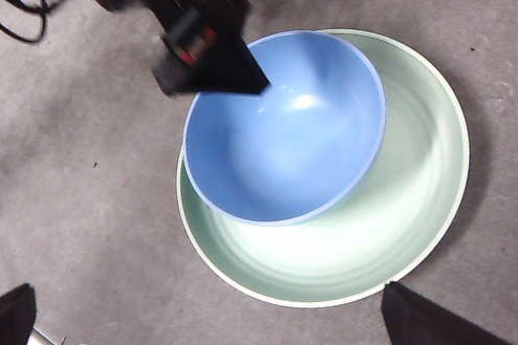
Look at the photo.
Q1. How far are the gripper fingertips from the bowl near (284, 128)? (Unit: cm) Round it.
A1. Approximately 25 centimetres

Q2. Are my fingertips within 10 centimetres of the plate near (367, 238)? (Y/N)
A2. N

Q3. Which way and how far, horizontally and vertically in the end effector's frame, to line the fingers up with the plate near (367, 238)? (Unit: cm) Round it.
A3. Right by 10 centimetres / down by 7 centimetres

